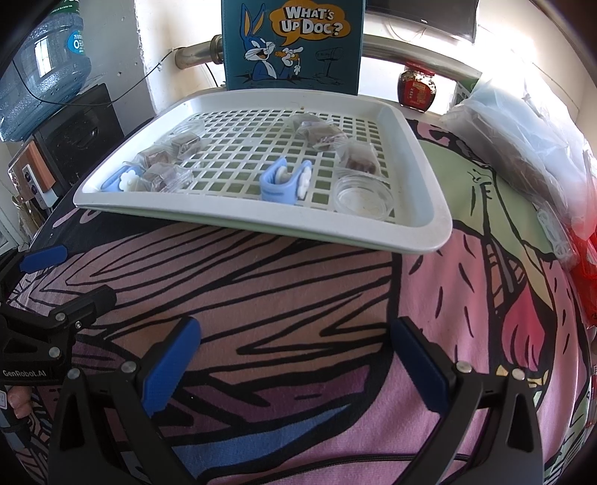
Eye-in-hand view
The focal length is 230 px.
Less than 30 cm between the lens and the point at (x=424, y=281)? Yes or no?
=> yes
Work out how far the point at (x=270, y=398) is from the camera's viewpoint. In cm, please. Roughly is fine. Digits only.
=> 9
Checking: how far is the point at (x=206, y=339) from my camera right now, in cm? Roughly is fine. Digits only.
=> 11
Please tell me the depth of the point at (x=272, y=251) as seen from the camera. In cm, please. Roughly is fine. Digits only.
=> 14
